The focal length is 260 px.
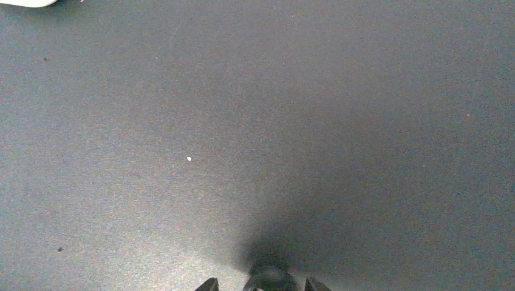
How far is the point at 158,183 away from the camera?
0.436 ft

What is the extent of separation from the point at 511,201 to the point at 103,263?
0.627 feet

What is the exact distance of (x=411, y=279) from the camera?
113mm

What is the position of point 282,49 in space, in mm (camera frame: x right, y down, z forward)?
(14, -50, 136)

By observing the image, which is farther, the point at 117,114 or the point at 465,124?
the point at 117,114

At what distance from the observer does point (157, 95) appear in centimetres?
14.0

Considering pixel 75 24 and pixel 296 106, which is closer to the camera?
pixel 296 106

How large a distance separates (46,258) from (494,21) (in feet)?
0.827

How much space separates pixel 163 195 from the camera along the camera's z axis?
132 mm

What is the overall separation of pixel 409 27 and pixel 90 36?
17.3cm

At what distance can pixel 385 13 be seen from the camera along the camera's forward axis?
0.433 feet

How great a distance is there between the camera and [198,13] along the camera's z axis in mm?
144

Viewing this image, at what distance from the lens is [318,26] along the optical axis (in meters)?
0.135

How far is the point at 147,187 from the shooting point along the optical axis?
13.3 cm

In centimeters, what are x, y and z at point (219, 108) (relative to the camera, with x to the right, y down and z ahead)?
(-1.8, -1.9, 13.5)

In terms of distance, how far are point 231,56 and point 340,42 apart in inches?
2.21
